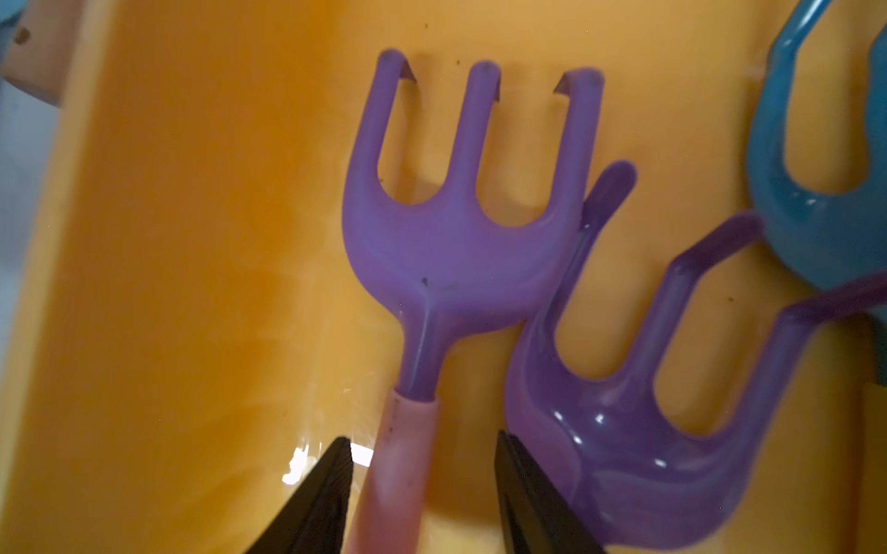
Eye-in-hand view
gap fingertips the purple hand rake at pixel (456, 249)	5.9 centimetres
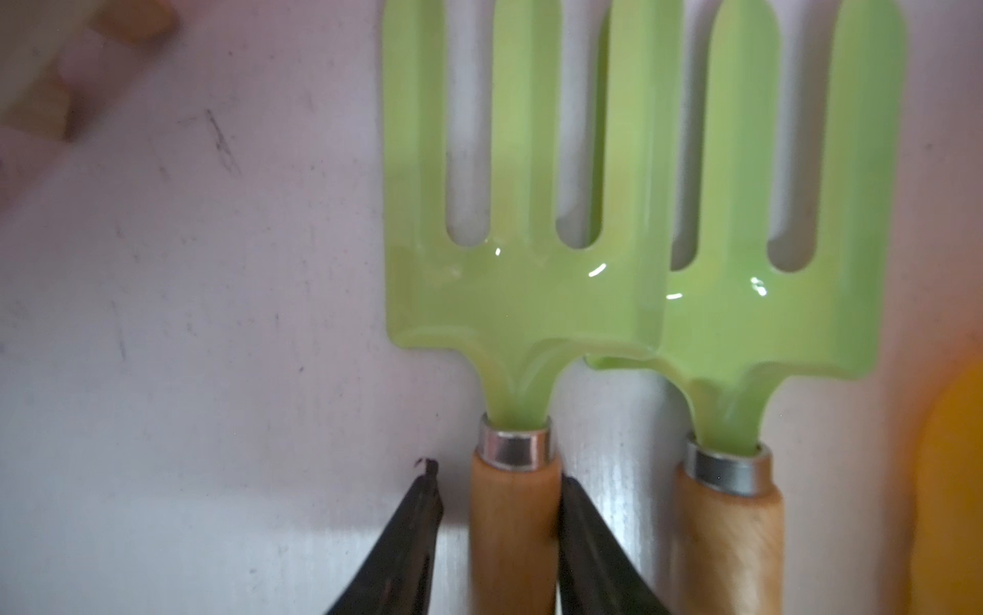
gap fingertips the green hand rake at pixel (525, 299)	5.4 centimetres
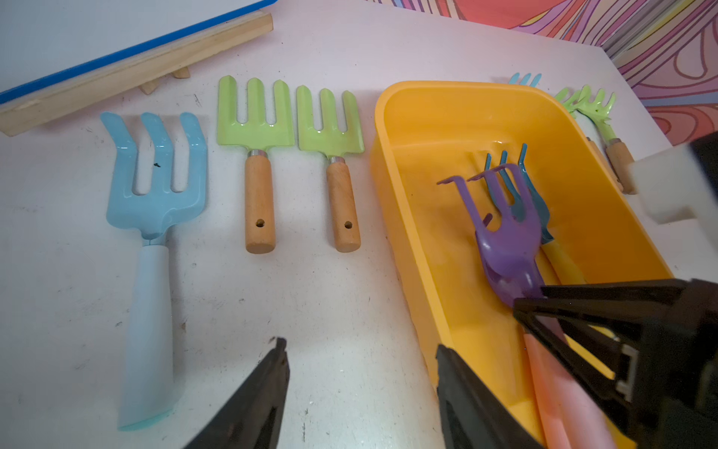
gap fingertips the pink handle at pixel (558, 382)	19.8 centimetres
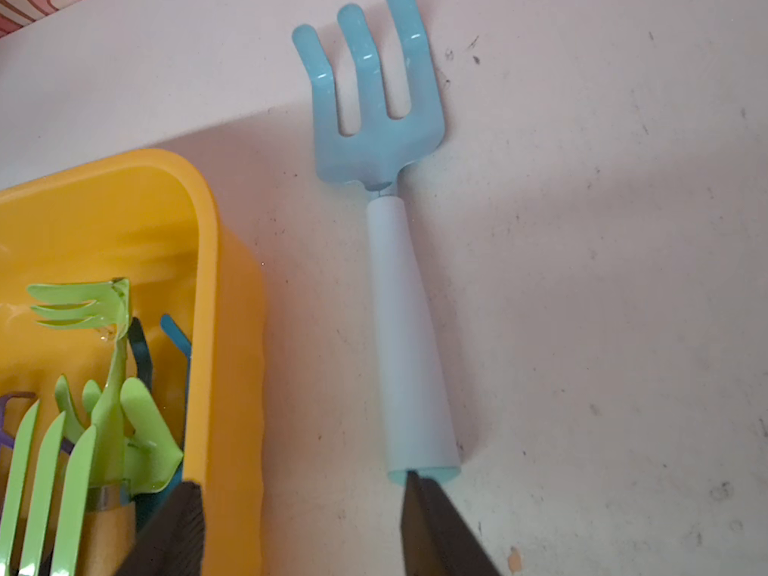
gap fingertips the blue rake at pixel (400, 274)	11.7 centimetres
